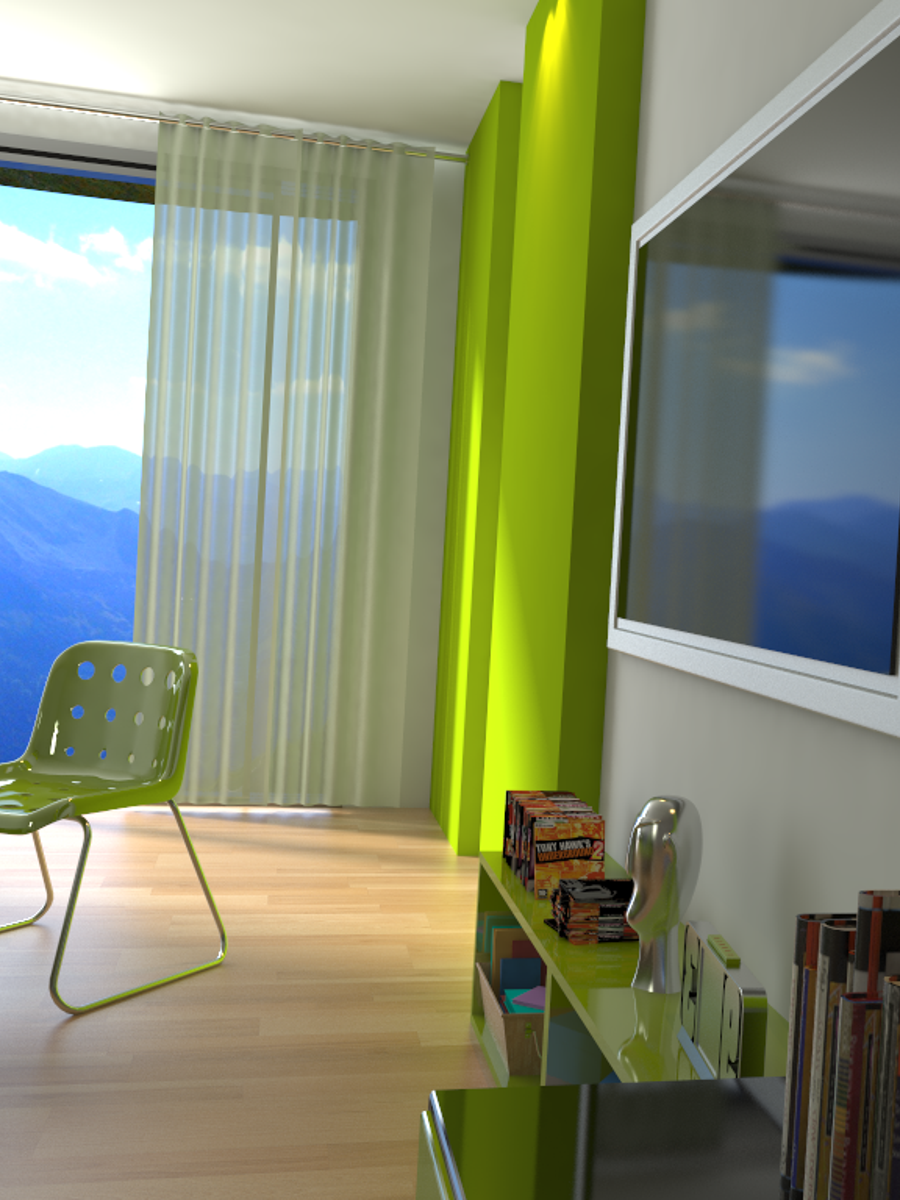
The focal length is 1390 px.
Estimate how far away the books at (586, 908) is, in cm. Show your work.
Opposite edges: (545, 921), (627, 921)
Physical size: about 14.5 cm
Size in pixels = 627 - 545 = 82 px
Distance = focal length * physical size / size in pixels = 1390 * 14.5 / 82 = 245.8 cm
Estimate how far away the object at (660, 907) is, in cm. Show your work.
Opposite edges: (668, 796), (655, 993)
Physical size: about 30.6 cm
Size in pixels = sqrt((668 - 655)^2 + (993 - 796)^2) = 197 px
Distance = focal length * physical size / size in pixels = 1390 * 30.6 / 197 = 215.9 cm
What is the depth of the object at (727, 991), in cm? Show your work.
Opposite edges: (705, 924), (699, 1078)
Physical size: about 19.8 cm
Size in pixels = sqrt((705 - 699)^2 + (1078 - 924)^2) = 154 px
Distance = focal length * physical size / size in pixels = 1390 * 19.8 / 154 = 178.7 cm
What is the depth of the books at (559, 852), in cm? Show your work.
Opposite edges: (546, 791), (546, 899)
Physical size: about 22.3 cm
Size in pixels = 899 - 791 = 108 px
Distance = focal length * physical size / size in pixels = 1390 * 22.3 / 108 = 287.0 cm
